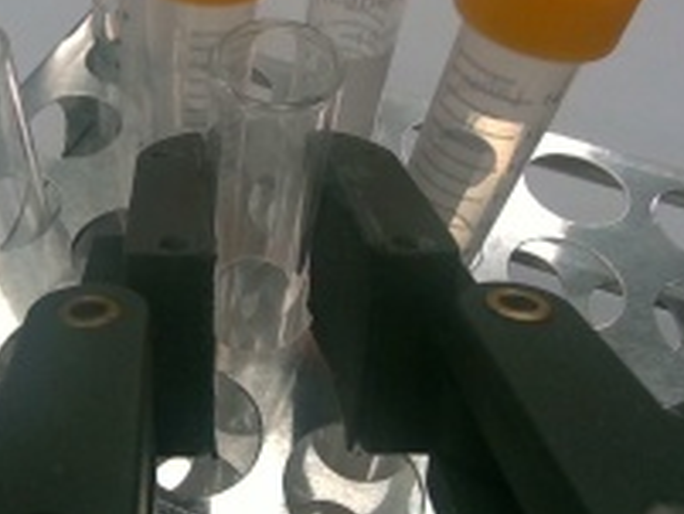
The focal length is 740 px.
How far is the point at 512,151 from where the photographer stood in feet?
0.363

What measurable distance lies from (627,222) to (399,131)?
0.043 m

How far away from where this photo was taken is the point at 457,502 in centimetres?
8.0

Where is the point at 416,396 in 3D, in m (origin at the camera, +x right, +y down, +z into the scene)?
(0.008, 0.015, 0.085)

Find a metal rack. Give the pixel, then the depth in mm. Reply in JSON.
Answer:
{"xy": [661, 257], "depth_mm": 138}

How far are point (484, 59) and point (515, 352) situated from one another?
4.4cm

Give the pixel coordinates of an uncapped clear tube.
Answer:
[277, 76]

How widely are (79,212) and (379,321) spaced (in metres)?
0.067

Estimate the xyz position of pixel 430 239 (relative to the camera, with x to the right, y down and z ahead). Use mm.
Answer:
(9, -2, 81)

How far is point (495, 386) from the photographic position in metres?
0.069

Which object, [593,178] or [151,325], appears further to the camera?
[593,178]

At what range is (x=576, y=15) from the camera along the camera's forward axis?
90 millimetres

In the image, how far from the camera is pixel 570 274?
0.132m

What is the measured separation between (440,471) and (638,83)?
0.246 meters

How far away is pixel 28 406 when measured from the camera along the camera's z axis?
5.8 cm

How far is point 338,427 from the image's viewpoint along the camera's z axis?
97 mm

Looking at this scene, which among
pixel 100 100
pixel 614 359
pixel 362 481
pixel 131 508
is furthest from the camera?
pixel 100 100

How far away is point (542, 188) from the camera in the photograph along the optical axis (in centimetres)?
15.2

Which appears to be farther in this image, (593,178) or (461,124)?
(593,178)
